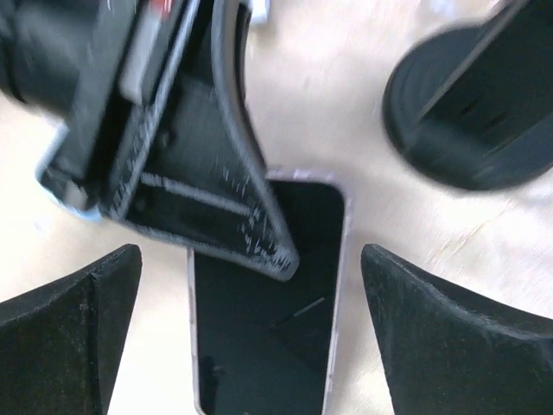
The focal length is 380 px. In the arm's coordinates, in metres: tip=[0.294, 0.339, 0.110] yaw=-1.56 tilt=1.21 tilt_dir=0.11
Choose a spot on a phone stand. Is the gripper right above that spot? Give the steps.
Phone stand: pixel (486, 130)
Where the gripper would land: (260, 258)
Error right in the image ≈ 0.083 m
Error up in the image ≈ 0.030 m
Image right, in the arm's axes = (cos(yaw), sin(yaw)) = (cos(-1.56), sin(-1.56)) = (0.011, -1.000)
Image up, in the arm's axes = (-sin(yaw), cos(yaw)) = (1.000, 0.011)
Move = error right × image right + error up × image up = 0.083 × (0.011, -1.000) + 0.030 × (1.000, 0.011) = (0.031, -0.083) m
New position = tip + move = (0.294, 0.339) + (0.031, -0.083) = (0.325, 0.256) m
Distance to move = √(0.031² + (-0.083)²) = 0.089 m
Lined up (within 0.02 m)? 0.089 ≥ 0.02, so no
